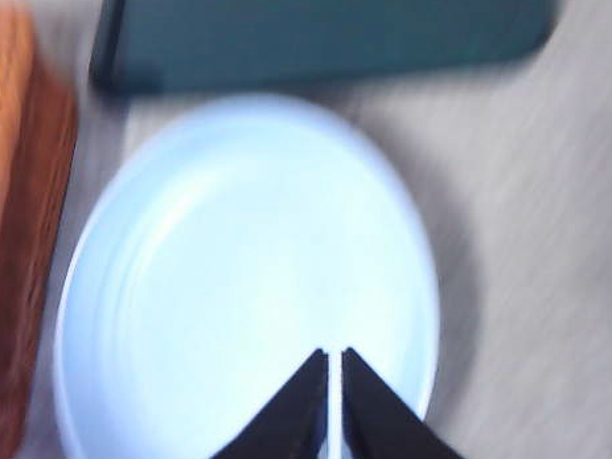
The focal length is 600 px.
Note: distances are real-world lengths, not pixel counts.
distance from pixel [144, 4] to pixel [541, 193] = 25.6cm
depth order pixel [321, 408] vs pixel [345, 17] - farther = pixel [345, 17]
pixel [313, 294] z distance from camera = 26.1cm
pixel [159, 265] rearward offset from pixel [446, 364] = 9.0cm
